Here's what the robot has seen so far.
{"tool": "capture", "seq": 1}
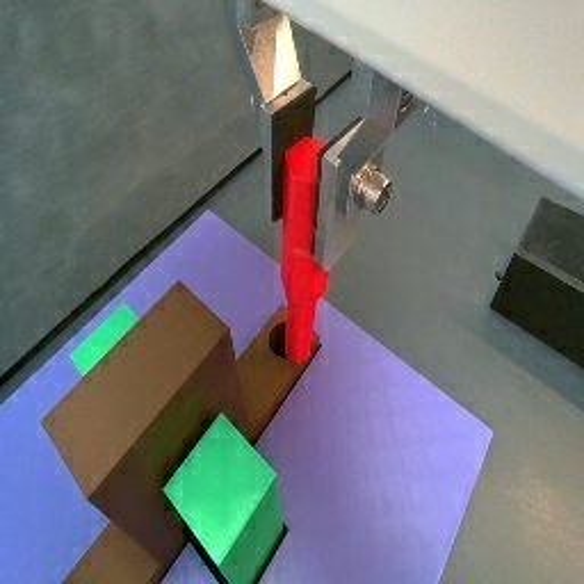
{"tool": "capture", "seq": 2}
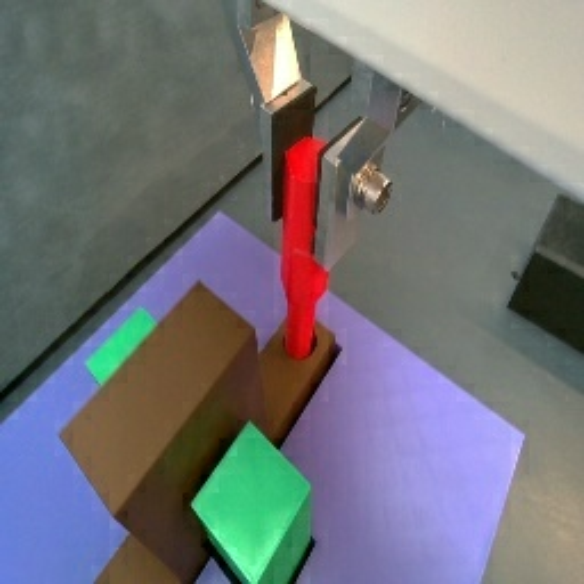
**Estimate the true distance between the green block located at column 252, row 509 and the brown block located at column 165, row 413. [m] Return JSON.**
{"result_m": 0.038}

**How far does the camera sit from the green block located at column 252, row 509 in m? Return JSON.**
{"result_m": 0.120}

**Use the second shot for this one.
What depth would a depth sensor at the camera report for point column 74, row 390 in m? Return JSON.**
{"result_m": 0.208}

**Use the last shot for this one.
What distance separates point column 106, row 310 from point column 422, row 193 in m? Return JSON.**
{"result_m": 0.319}

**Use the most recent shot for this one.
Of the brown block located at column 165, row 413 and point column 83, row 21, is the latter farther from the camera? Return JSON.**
{"result": true}

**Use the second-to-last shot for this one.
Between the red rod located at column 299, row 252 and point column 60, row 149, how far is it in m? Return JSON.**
{"result_m": 0.267}

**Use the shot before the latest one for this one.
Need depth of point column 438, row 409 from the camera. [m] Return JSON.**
{"result_m": 0.198}

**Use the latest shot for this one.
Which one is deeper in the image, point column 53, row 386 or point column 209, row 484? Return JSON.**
{"result": "point column 53, row 386"}

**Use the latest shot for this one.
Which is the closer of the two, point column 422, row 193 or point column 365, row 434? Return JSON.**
{"result": "point column 365, row 434"}

